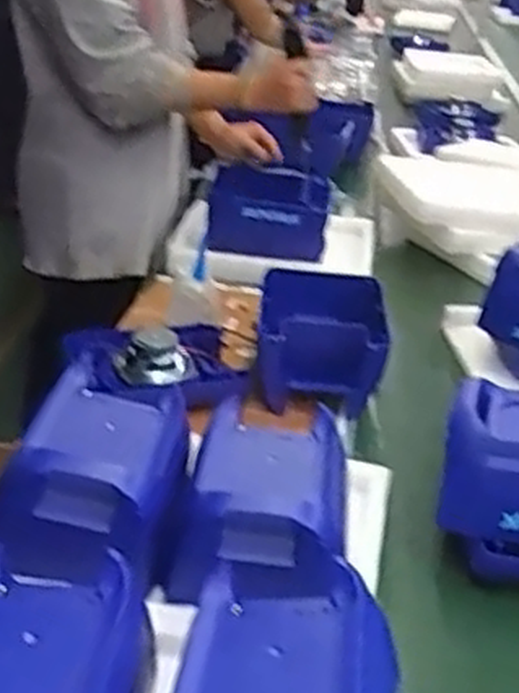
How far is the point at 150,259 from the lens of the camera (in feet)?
5.58

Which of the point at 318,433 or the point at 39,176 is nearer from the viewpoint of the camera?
the point at 318,433

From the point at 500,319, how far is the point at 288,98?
582 millimetres

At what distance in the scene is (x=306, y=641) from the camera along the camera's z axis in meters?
0.70

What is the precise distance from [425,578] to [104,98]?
969mm

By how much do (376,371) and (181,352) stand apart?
26.0 centimetres

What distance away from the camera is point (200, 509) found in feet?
2.85

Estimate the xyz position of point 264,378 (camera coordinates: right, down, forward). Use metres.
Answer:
(0.007, 0.041, 1.210)

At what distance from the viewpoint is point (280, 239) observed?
165.0 centimetres

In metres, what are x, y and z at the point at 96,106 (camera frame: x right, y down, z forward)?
(-0.271, -0.402, 1.579)

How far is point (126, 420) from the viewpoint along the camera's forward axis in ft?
3.25

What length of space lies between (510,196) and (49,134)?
0.95 metres

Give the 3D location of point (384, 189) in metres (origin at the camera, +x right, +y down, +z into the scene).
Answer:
(0.260, -0.325, 1.914)

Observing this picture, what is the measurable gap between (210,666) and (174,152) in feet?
4.02

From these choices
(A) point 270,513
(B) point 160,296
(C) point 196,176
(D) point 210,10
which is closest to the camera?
(A) point 270,513

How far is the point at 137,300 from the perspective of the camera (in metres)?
1.52

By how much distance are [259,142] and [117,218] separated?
1.084 ft

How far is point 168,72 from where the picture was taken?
5.133 ft

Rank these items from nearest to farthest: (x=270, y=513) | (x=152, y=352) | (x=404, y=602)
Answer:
(x=270, y=513) → (x=404, y=602) → (x=152, y=352)

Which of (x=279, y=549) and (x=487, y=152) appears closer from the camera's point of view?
(x=279, y=549)

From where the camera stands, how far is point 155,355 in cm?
123.4

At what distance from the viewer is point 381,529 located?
1.03 m

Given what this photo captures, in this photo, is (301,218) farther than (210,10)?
No
